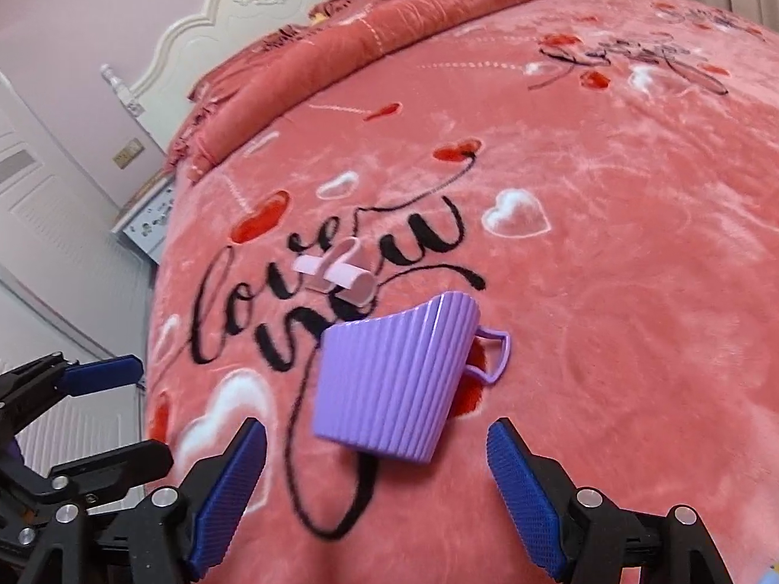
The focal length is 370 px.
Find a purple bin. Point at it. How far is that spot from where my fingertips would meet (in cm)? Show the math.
Where the fingertips would meet: at (375, 431), depth ~ 12.9 cm
Purple bin: at (395, 379), depth ~ 14.0 cm
Forward = object depth - fingertip depth = 14.0 - 12.9 = 1.1 cm
Right of the fingertips ~ 0.8 cm
Down from the fingertips ~ -1.8 cm
Straight-line distance = sqrt(forward**2 + right**2 + down**2) = sqrt(1.1**2 + 0.8**2 + (-1.8)**2) = 2.3 cm
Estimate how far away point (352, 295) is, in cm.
25.2
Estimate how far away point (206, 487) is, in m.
0.078
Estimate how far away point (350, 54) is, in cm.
66.6
